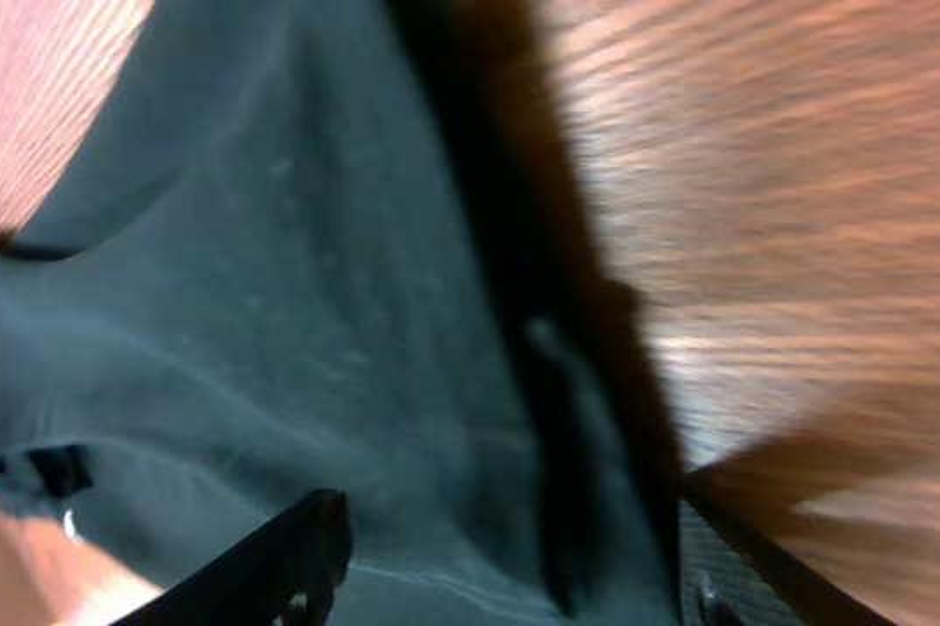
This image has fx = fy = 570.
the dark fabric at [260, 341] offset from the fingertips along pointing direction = 0.055 meters
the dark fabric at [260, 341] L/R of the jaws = left
